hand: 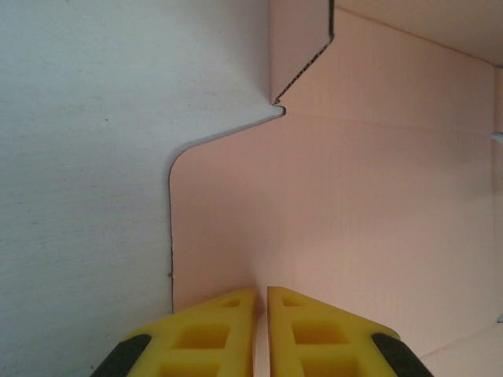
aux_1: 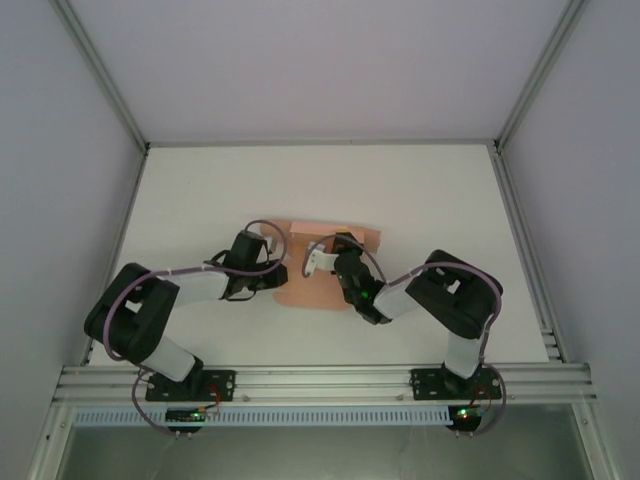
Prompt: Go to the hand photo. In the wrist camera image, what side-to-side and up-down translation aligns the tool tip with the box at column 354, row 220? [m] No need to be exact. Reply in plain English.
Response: Roughly 0.04 m to the right and 0.01 m up.

